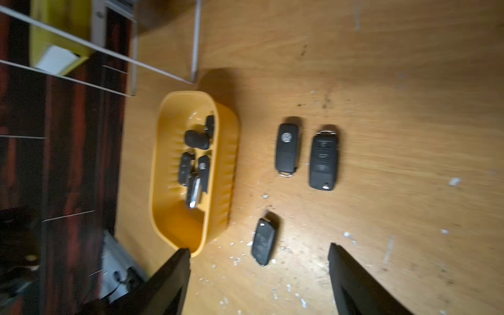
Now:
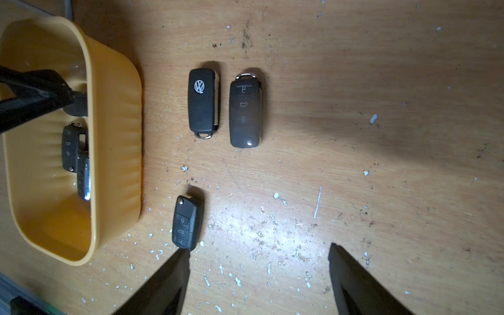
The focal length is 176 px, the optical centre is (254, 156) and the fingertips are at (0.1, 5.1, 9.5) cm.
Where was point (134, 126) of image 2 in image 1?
[231, 160]
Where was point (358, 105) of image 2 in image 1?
[437, 166]
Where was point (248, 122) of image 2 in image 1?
[326, 169]
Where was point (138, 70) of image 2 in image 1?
[238, 119]
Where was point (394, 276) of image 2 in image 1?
out of view
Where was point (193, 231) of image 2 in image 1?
[270, 249]
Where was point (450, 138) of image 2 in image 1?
out of view
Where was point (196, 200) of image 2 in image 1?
[274, 224]
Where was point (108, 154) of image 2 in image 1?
[217, 181]
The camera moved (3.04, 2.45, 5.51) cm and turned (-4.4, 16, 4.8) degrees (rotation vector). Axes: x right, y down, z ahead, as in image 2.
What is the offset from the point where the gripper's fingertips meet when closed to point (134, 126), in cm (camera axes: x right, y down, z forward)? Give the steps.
In image 1: (231, 160)
Lens distortion: small
Without the rotation = (231, 160) rotated by (4.4, -16, -4.8) degrees = (178, 150)
Parallax in x = 178 - 134 = 44 px
Pixels from centre = 178 - 254 = -76 px
Depth = (focal length * move right - pixels from centre * move ahead) / parallax = (176 * 3.04 - (-76) * 5.51) / 44 = (535.04 - (-418.76)) / 44 = 953.8 / 44 = 21.7 cm
Right of the camera: about -14.9 cm
Down from the camera: about -3.4 cm
From the fingertips = (right, down, depth) - fingertips = (-14.9, -3.4, 21.7) - (0.1, 5.1, 9.5) = (-15.0, -8.5, 12.2) cm
Is that point where the fingertips would close? no
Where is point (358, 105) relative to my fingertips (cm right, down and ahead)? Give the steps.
In image 1: (437, 166)
Lens distortion: small, but non-square pixels can throw off triangulation
Depth: about 15.6 cm
Right of the camera: about 9.2 cm
Down from the camera: about -4.2 cm
From the fingertips = (right, down, depth) - fingertips = (9.2, -4.2, 15.6) - (0.1, 5.1, 9.5) = (9.1, -9.3, 6.1) cm
Is that point where the fingertips would close? no
